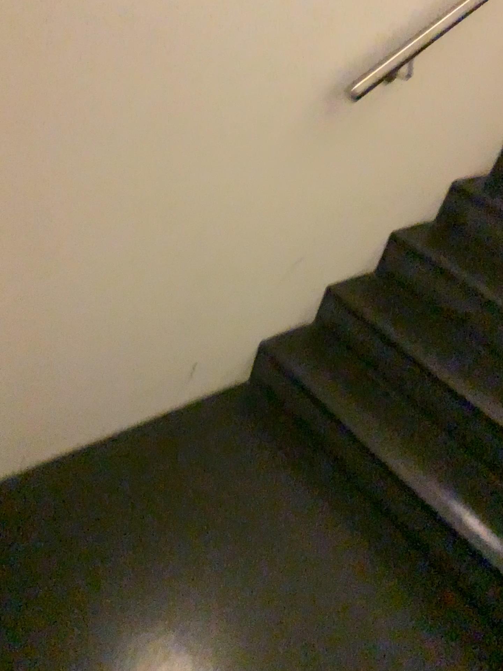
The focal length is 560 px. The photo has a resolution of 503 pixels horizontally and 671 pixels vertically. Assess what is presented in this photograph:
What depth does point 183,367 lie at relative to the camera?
1713 millimetres

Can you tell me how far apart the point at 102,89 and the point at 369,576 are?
1319 mm

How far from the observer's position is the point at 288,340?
1946 mm

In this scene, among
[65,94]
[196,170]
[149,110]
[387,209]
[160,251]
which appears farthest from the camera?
[387,209]

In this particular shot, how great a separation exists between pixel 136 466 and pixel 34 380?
403 millimetres

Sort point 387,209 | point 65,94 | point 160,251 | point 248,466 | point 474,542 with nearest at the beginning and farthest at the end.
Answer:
point 65,94, point 160,251, point 474,542, point 248,466, point 387,209

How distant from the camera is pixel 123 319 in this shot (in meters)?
1.41

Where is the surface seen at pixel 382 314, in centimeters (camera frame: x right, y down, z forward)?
(44, -5, 185)

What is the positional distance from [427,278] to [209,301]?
84 cm

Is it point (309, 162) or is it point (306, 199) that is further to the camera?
point (306, 199)

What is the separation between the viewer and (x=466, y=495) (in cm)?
152

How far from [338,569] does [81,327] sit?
0.91 metres

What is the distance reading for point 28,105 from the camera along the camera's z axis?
94cm

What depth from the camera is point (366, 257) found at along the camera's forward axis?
2008 millimetres

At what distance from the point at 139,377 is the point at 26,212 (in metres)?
0.67

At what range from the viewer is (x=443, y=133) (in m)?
1.81

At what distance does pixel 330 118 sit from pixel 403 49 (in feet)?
0.74

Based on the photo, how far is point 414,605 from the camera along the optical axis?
1.43m

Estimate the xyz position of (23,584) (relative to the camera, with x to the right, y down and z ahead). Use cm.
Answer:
(-51, 58, 126)

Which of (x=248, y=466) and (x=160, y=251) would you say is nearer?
(x=160, y=251)

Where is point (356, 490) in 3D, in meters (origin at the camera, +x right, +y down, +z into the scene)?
(0.32, 0.49, 1.67)

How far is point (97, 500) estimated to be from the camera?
1.46 m

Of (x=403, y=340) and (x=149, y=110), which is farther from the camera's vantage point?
(x=403, y=340)
